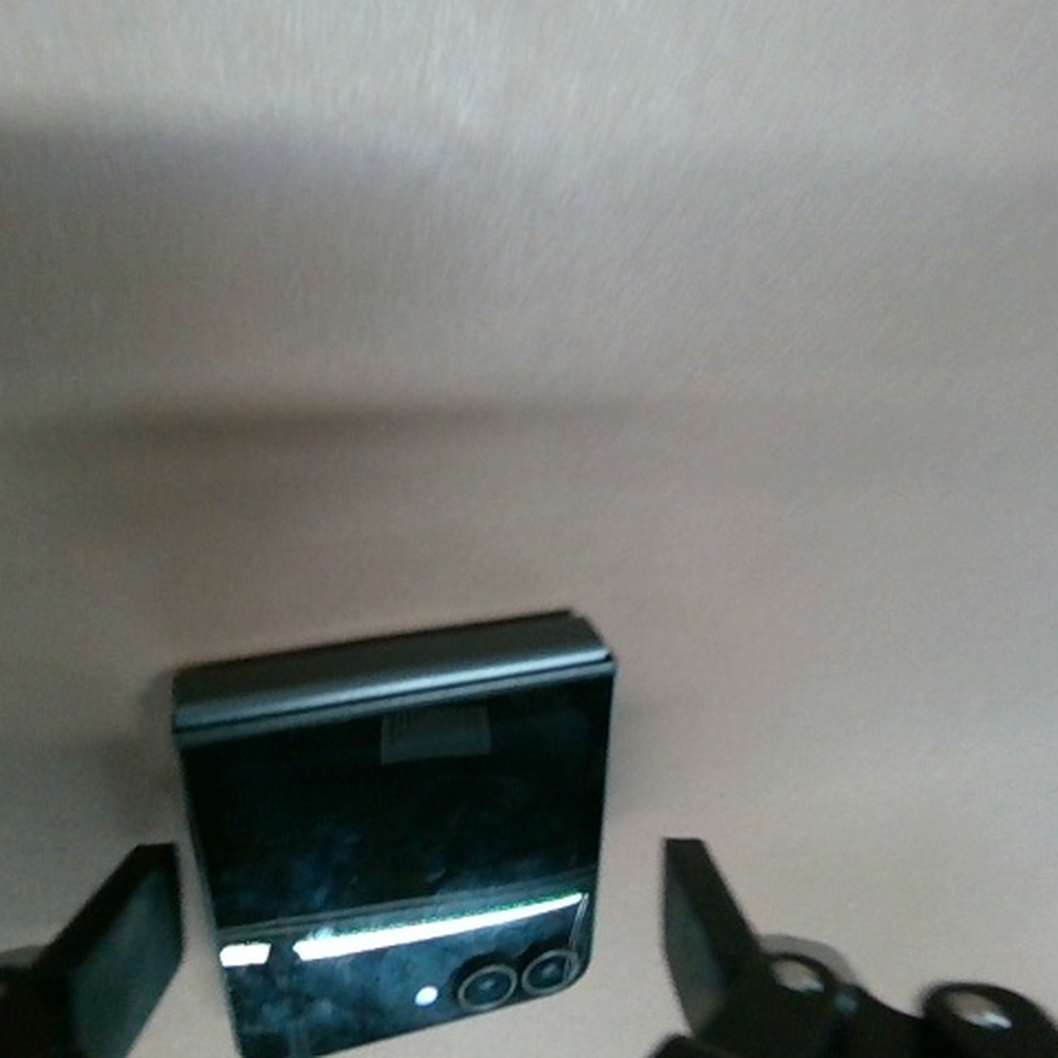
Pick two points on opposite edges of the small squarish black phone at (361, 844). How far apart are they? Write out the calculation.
Actual span ≈ 7.1 cm
Opposite edges: (201, 870), (603, 807)
Span in the image = √((603 − 201)² + (870 − 807)²) = 407 px
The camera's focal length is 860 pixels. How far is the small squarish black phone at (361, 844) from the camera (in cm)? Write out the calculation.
Depth = focal length × actual span ÷ span in the image = 860 × 7.1 ÷ 407 = 15.0 cm
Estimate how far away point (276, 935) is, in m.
0.148
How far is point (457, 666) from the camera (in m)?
0.141
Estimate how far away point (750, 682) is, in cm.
17.6
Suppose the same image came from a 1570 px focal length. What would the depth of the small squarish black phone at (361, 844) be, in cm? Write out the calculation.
Depth = focal length × actual span ÷ span in the image = 1570 × 7.1 ÷ 407 = 27.4 cm
